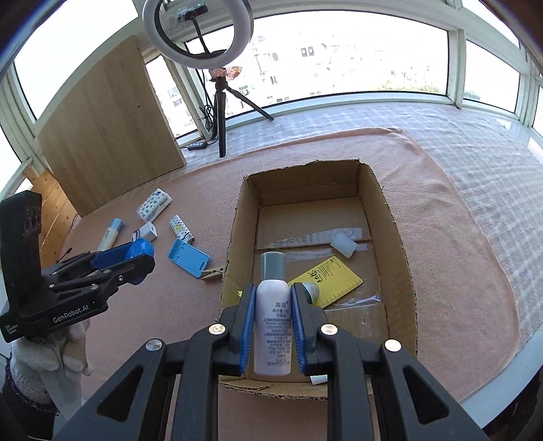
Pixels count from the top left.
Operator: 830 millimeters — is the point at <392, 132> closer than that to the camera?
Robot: yes
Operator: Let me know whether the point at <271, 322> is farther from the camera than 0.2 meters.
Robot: no
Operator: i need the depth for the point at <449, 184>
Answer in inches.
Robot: 10.2 inches
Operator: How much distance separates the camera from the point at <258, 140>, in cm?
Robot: 46.9 centimeters
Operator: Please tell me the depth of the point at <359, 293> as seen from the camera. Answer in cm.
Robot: 21.2 centimeters
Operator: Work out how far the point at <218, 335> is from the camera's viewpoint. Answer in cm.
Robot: 7.3 centimeters
